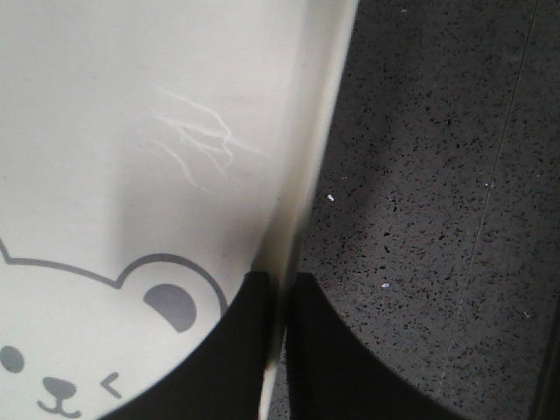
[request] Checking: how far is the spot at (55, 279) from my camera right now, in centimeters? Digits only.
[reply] 13.7
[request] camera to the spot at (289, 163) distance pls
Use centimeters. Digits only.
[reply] 12.6
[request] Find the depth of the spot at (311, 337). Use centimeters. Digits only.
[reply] 8.4
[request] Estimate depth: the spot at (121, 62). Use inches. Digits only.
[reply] 4.8
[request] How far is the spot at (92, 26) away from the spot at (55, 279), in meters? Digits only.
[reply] 0.077
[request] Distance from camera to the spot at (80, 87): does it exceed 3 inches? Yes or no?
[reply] yes
